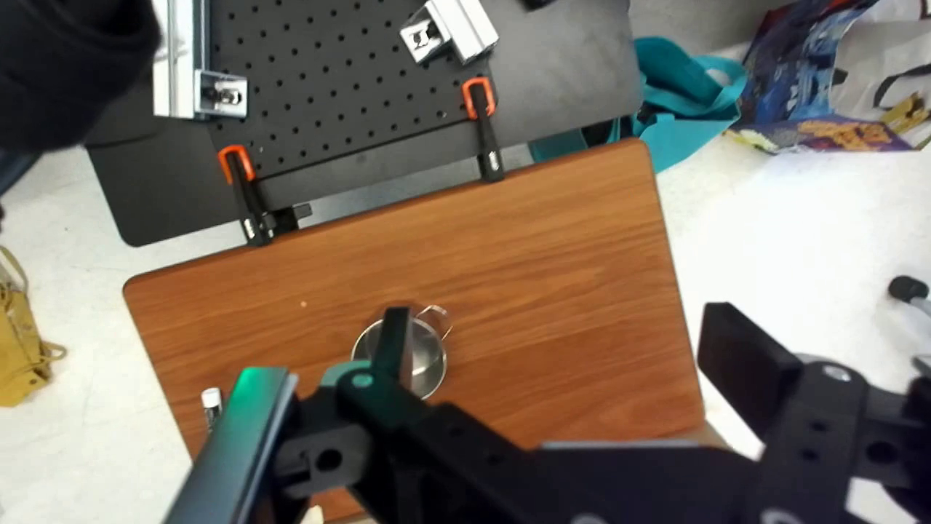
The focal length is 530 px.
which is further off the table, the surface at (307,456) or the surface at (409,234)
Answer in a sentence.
The one that's higher is the surface at (307,456).

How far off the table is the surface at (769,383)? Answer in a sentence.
The surface at (769,383) is 454 mm above the table.

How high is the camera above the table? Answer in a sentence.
The camera is 567 mm above the table.

